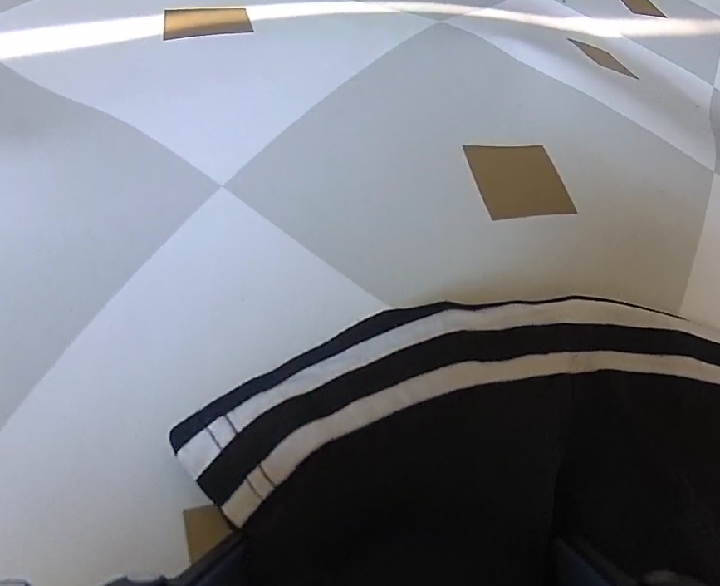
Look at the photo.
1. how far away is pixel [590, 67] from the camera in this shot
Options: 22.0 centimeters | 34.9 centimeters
34.9 centimeters
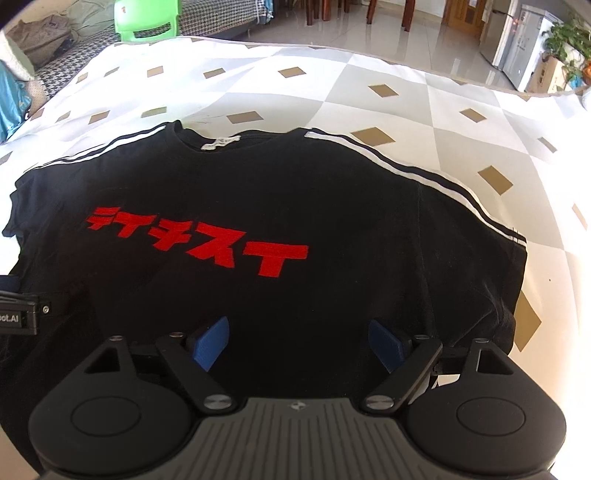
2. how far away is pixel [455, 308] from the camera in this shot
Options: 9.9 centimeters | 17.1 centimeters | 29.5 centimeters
17.1 centimeters
